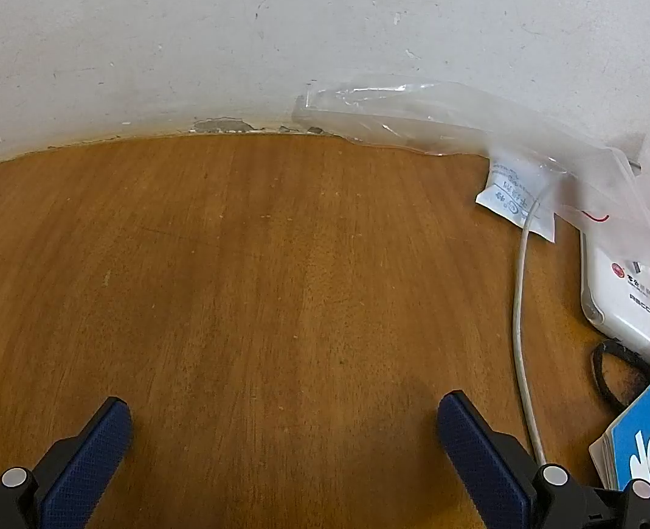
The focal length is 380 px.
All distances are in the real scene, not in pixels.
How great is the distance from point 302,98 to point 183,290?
148 mm

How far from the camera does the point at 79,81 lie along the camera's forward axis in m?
0.20

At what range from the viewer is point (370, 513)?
9.6 cm

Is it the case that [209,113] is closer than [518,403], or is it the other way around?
[518,403]

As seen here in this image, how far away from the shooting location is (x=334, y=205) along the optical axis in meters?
0.19

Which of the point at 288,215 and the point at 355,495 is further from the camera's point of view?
the point at 288,215

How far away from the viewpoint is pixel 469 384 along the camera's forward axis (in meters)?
0.13

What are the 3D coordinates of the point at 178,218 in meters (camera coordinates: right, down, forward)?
(-0.071, -0.024, 0.173)

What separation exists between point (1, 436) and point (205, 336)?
0.10m

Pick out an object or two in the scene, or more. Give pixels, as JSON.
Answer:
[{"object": "white cable", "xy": [517, 336]}]

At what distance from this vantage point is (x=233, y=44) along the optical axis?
195 millimetres

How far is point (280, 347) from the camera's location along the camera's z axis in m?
0.13

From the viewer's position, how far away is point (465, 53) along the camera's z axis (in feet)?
0.65

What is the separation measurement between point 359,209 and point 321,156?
0.05 meters

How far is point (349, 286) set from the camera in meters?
0.15

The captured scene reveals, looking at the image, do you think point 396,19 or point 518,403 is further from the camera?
point 396,19

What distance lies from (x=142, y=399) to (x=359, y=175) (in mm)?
161

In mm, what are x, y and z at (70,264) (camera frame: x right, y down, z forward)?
(-120, -3, 148)
